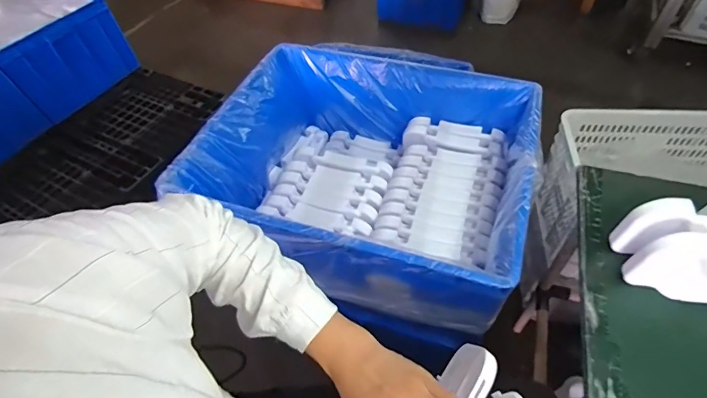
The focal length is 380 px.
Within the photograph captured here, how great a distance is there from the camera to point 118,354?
21.2cm

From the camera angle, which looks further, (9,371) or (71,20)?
(71,20)

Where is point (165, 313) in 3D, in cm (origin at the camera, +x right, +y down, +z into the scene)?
(-12.2, 7.4, 26.1)

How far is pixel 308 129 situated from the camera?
1.251m

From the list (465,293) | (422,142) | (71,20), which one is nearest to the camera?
(465,293)

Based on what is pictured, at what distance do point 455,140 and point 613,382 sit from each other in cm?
66.5

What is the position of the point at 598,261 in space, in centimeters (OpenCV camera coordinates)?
(39.1, 9.9, 59.3)

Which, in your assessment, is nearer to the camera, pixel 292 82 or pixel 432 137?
pixel 432 137

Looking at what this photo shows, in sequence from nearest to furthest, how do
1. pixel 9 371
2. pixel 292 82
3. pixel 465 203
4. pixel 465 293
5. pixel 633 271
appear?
pixel 9 371
pixel 633 271
pixel 465 293
pixel 465 203
pixel 292 82

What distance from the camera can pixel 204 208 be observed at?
405 mm

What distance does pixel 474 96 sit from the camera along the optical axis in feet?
3.191

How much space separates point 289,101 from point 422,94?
16.18 inches

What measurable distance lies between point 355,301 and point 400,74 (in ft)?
1.932

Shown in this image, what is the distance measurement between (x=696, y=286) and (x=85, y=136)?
2.243m

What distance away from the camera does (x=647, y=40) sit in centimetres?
214.4

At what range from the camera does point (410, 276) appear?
70.8cm

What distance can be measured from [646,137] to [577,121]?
0.224 metres

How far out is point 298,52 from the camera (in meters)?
1.111

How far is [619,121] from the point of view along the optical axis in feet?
3.433

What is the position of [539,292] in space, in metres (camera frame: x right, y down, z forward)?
(0.520, 0.260, 1.050)

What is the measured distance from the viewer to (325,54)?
106.6 cm

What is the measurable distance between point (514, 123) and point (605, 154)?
1.252 ft
